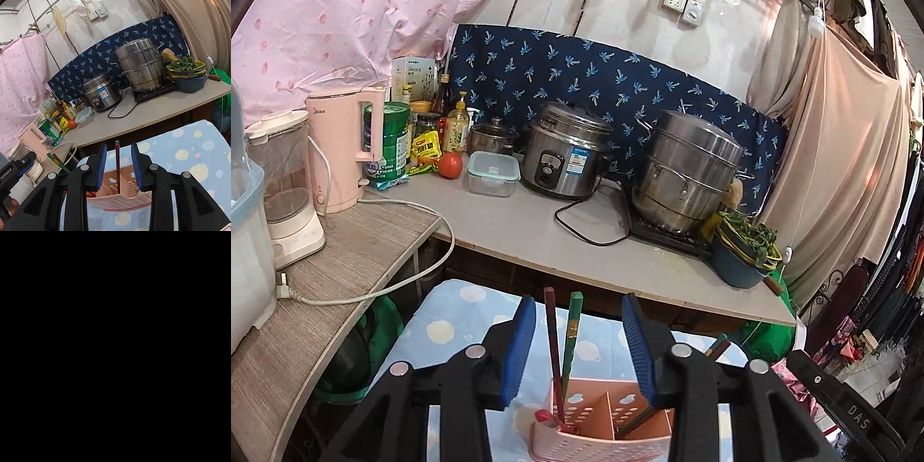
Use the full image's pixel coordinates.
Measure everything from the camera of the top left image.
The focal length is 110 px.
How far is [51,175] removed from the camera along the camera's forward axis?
0.206ft

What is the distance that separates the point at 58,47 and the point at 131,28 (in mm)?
797

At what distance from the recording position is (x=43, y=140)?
614mm

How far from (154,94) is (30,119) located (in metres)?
1.013

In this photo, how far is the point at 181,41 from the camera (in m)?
0.635

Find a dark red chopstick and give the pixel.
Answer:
(117, 165)

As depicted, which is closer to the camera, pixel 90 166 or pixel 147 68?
pixel 90 166

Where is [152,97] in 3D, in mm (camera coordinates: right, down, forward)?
(230, -117, 668)

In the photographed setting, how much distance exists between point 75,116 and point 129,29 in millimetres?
943

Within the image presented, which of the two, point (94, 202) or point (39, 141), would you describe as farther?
point (39, 141)

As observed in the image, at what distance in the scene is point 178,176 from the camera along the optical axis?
0.063 metres

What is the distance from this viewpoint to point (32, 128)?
583 millimetres

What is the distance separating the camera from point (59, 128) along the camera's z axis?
0.911 meters

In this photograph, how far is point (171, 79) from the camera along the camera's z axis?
2.042 ft

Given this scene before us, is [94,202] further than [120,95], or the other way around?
[120,95]

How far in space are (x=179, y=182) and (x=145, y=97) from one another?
2.065 ft

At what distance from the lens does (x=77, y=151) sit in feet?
2.448

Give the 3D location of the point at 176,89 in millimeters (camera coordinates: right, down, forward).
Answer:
(390, -173, 618)
